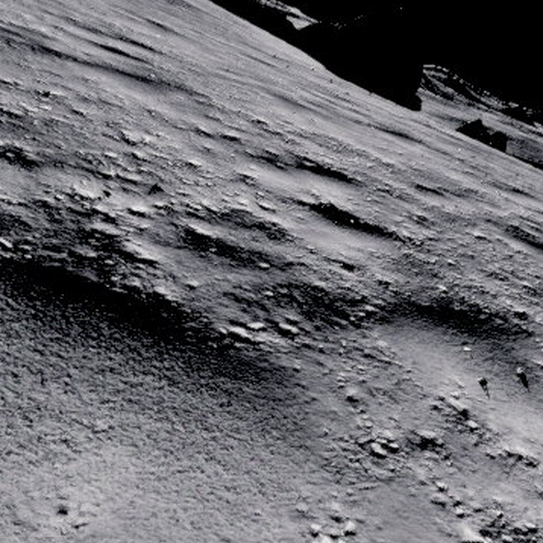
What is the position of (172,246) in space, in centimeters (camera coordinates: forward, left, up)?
(231, 43, 12)

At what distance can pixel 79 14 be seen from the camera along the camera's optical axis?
7.53 meters

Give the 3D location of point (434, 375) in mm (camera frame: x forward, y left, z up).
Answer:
(1966, -693, -437)

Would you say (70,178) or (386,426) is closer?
(386,426)

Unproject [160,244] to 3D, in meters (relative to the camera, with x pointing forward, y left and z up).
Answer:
(2.29, 0.47, 0.12)

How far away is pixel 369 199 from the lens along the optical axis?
3923 mm

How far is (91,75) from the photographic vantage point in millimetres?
4625

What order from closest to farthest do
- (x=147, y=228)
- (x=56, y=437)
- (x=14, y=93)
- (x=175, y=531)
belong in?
(x=175, y=531), (x=56, y=437), (x=147, y=228), (x=14, y=93)

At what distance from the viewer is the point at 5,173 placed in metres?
2.46

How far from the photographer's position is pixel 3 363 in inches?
57.8

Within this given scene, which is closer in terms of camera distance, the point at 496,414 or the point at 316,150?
the point at 496,414

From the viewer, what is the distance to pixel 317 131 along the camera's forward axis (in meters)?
5.74

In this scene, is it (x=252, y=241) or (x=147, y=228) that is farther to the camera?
(x=252, y=241)

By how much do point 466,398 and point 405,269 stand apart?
3.67 feet

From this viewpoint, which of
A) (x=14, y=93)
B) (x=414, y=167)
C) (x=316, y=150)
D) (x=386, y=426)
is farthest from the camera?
(x=414, y=167)

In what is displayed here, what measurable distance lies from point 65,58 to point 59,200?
10.3 feet

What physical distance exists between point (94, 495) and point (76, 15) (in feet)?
25.3

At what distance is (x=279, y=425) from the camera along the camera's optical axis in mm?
1515

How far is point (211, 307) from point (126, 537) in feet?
3.12

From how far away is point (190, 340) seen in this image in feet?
5.77

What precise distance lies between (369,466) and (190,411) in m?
0.56

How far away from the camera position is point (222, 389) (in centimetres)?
159

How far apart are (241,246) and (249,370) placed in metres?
0.94
